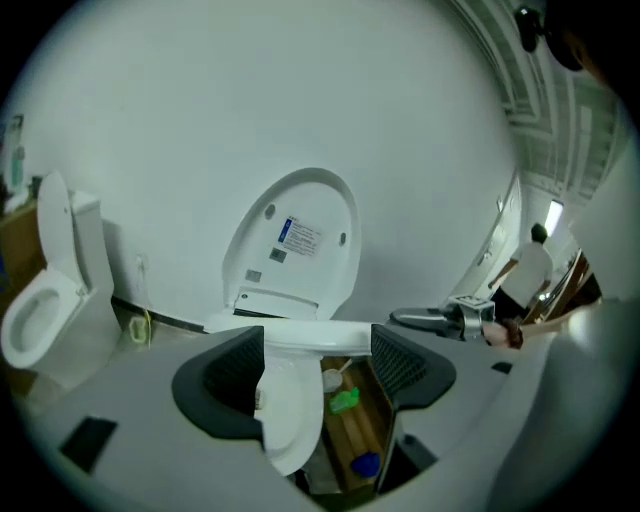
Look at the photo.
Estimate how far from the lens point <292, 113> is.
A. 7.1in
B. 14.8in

B

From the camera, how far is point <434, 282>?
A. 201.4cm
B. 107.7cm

B

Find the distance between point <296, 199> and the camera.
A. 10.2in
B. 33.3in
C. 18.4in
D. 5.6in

C

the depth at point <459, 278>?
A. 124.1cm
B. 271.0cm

A

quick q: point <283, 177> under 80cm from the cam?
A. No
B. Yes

B

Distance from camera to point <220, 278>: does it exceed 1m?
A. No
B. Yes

A

